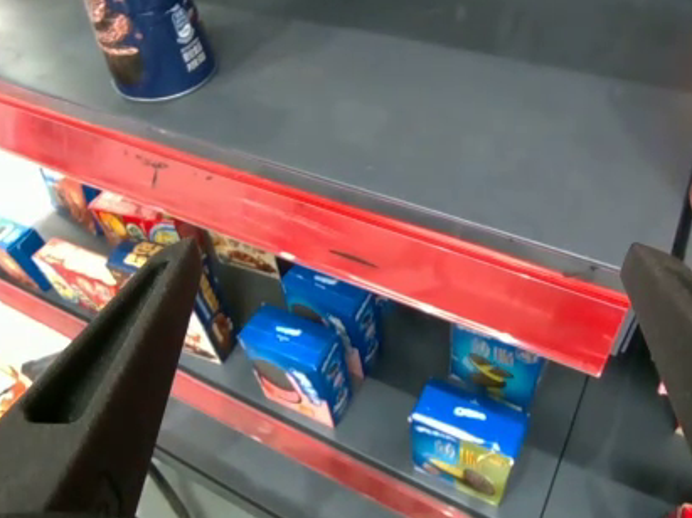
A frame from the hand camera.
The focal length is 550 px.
Give me the range from the camera to the spot at pixel 374,224. No need to be exact. Reply in plain English. The distance from the camera to the spot at pixel 374,224 is 271 mm.
Give me the range from the camera to the spot at pixel 475,515. No need to be exact. Reply in plain English. The distance from the camera to the spot at pixel 475,515 is 555 mm.
Give me the range from the camera to the spot at pixel 14,74. No need to be exact. Reply in plain English. The distance from the camera to the spot at pixel 14,74 is 391 mm.
Give me the range from the camera to the spot at pixel 12,126. No need to be exact. Reply in plain English. The distance from the camera to the spot at pixel 12,126 is 388 mm.
Give me the range from the camera to the spot at pixel 228,133. No need to be exact. Reply in plain English. The distance from the camera to the spot at pixel 228,133 is 320 mm.
